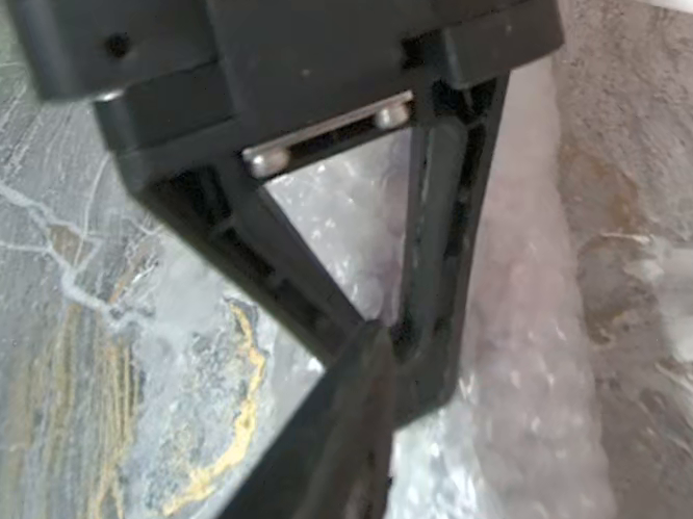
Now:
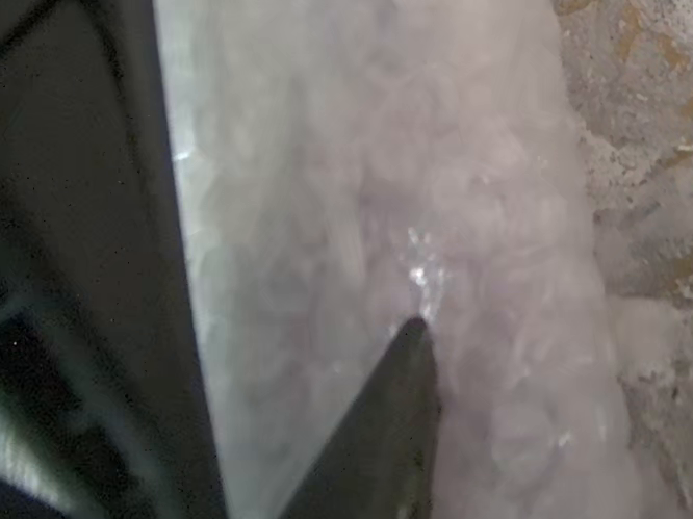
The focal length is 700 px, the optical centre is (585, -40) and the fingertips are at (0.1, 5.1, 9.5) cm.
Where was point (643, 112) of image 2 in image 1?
[579, 209]
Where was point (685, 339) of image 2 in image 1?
[601, 364]
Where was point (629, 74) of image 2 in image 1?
[570, 182]
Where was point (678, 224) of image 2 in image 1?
[599, 286]
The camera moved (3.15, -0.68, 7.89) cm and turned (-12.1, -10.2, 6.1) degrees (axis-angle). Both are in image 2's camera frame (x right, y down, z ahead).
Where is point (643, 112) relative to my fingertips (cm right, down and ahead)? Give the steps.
Match in image 1: (579, 209)
Lens distortion: small
With the camera's turn undone = (579, 209) rotated by (12.1, 10.2, -6.1) degrees = (720, 47)
Disparity in x = 720 - 643 = 77 px
Pixels from centre = 720 - 585 = 135 px
Depth = (focal length · move right - pixels from centre · move ahead) / disparity = (700 · 3.15 - 135 · 7.89) / 77 = (2205 - 1065.15) / 77 = 1139.85 / 77 = 14.8 cm
Right of the camera ≈ 1.2 cm
Down from the camera ≈ 3.0 cm
From the fingertips = (right, down, depth) - fingertips = (1.2, 3.0, 14.8) - (0.1, 5.1, 9.5) = (1.1, -2.1, 5.3) cm
Between the fingers? no
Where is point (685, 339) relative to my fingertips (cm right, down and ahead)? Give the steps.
Match in image 1: (601, 364)
Lens distortion: small
With the camera's turn undone = (601, 364) rotated by (12.1, 10.2, -6.1) degrees = (753, 183)
Disparity in y = 183 - 339 = -156 px
Pixels from centre = 183 - (-40) = 223 px
Depth = (focal length · move down - pixels from centre · move ahead) / disparity = (700 · (-0.68) - 223 · 7.89) / (-156) = (-476 - 1759.47) / (-156) = -2235.47 / (-156) = 14.3 cm
Right of the camera ≈ 2.1 cm
Down from the camera ≈ 7.2 cm
From the fingertips = (right, down, depth) - fingertips = (2.1, 7.2, 14.3) - (0.1, 5.1, 9.5) = (2.0, 2.1, 4.8) cm
Between the fingers? no
